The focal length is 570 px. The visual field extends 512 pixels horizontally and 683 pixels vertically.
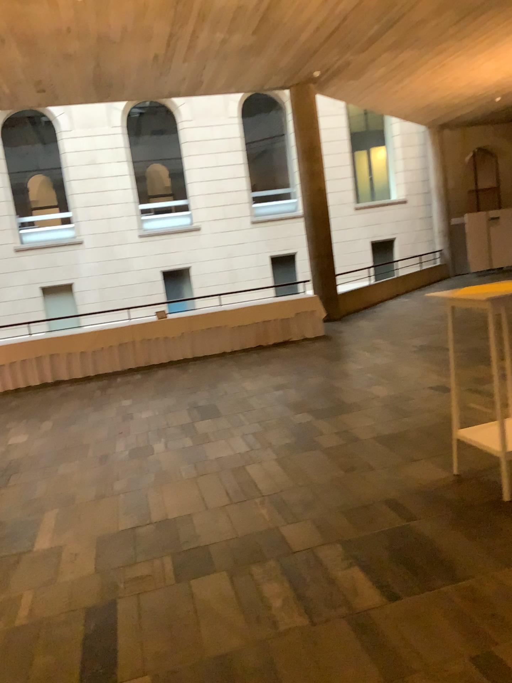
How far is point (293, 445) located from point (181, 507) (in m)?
1.17

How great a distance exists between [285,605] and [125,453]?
2.68m

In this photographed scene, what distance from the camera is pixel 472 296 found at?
10.7ft

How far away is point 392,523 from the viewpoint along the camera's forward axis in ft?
10.1

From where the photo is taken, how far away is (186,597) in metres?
2.66

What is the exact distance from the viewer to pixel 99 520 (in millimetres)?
3629

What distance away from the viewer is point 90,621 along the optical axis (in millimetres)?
2594

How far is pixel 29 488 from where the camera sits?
4352 millimetres

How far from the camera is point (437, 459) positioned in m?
3.84

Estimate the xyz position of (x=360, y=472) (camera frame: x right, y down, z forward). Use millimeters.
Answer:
(707, 929, 3809)

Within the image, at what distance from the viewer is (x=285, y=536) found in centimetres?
311

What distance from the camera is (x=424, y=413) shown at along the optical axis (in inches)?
187

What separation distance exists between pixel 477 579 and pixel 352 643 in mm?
675

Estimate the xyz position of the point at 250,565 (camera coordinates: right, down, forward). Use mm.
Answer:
(-21, 1169, 2859)

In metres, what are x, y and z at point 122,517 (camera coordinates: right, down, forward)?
(-0.84, 1.17, 3.62)

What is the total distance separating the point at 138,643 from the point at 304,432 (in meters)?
2.58
